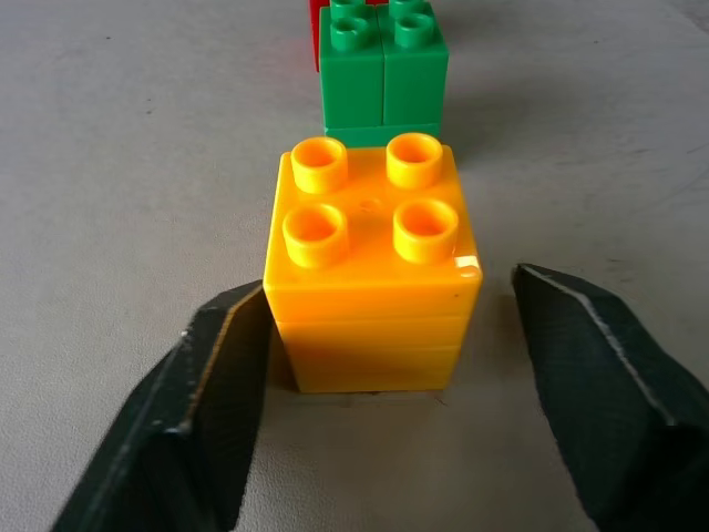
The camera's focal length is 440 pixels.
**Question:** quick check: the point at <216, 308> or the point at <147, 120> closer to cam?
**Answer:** The point at <216, 308>

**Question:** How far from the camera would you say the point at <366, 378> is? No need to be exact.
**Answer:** 0.09 metres

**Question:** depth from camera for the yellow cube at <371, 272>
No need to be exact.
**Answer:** 0.07 metres

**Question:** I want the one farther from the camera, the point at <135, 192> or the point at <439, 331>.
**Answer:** The point at <135, 192>

